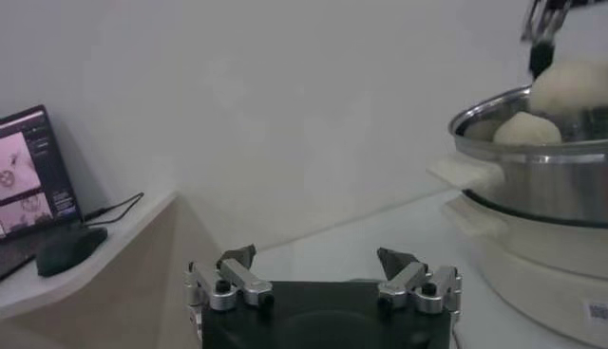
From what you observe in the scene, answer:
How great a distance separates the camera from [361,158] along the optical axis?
0.668 metres

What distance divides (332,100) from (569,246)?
0.457 m

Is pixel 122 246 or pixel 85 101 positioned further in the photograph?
pixel 85 101

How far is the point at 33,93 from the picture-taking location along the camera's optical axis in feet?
2.046

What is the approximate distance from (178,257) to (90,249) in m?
0.303

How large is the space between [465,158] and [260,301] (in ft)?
0.910

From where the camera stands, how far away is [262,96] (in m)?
0.629

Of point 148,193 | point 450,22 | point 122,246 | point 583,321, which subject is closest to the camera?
point 583,321

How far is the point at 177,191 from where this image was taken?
68.4 cm

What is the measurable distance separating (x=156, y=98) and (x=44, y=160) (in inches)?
10.08

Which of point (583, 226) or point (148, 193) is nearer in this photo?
point (583, 226)

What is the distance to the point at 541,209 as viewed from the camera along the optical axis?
0.273 m

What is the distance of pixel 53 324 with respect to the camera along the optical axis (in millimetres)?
764

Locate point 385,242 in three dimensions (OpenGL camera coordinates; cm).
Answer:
(15.0, -12.5, -58.6)

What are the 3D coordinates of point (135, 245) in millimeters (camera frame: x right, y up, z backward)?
(-390, -160, -712)

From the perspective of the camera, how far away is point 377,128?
651 millimetres

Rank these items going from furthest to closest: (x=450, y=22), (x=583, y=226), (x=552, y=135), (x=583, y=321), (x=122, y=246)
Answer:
1. (x=450, y=22)
2. (x=122, y=246)
3. (x=552, y=135)
4. (x=583, y=321)
5. (x=583, y=226)

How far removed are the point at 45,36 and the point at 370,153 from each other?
26.79 inches

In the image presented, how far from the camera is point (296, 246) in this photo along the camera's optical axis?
68.0 centimetres

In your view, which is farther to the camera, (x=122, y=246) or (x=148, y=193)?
(x=148, y=193)

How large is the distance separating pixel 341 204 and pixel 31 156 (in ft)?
2.104

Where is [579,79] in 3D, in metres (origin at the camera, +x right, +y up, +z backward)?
(0.243, 0.085, -0.274)

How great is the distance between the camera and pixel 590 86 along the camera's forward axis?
27.0 cm
